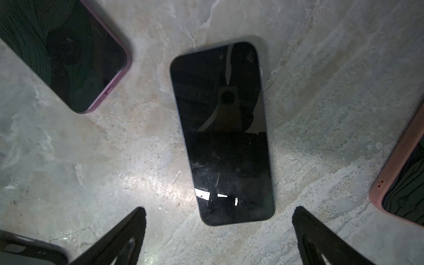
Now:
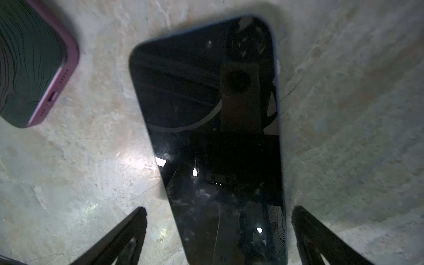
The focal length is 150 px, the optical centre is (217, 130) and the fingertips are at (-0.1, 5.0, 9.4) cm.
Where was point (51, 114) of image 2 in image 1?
[103, 104]
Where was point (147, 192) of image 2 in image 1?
[171, 162]
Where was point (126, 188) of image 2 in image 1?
[154, 160]
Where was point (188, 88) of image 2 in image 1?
[206, 83]
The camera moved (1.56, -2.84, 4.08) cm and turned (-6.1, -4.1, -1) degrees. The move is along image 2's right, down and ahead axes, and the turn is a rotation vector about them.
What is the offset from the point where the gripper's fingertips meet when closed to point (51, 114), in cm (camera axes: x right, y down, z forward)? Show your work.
Match in image 1: (103, 104)
Lens distortion: small
With the camera's turn undone = (103, 104) rotated by (6.1, 4.1, 1) degrees = (117, 87)
Shift in x = 117 - 51 = 66 px
Pixels from centre = 117 - 217 = -100 px
Depth = (focal length × move right - pixels from centre × move ahead) / shift = (150 × 1.56 - (-100) × 4.08) / 66 = (234 - (-408)) / 66 = 642 / 66 = 9.7 cm
Right of the camera = (x - centre x) × depth / focal length = (51 - 217) × 9.7 / 150 = -10.7 cm
Down from the camera = (y - centre y) × depth / focal length = (114 - 130) × 9.7 / 150 = -1.0 cm
From the fingertips = (right, down, depth) - fingertips = (-10.7, -1.0, 9.7) - (-0.1, 5.0, 9.4) = (-10.6, -6.0, 0.3) cm
Would the fingertips close on that exact spot? no
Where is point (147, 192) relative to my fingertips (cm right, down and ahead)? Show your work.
Match in image 1: (171, 162)
Lens distortion: small
With the camera's turn undone = (171, 162) rotated by (6.1, 4.1, 1) degrees = (183, 144)
Shift in y = 144 - 192 = -48 px
Pixels from centre = 144 - 130 = 14 px
Depth = (focal length × move down - pixels from centre × move ahead) / shift = (150 × (-2.84) - 14 × 4.08) / (-48) = (-426 - 57.12) / (-48) = -483.12 / (-48) = 10.1 cm
Right of the camera ≈ -4.7 cm
Down from the camera ≈ 3.9 cm
From the fingertips = (right, down, depth) - fingertips = (-4.7, 3.9, 10.1) - (-0.1, 5.0, 9.4) = (-4.6, -1.1, 0.7) cm
Would the fingertips close on that exact spot? maybe
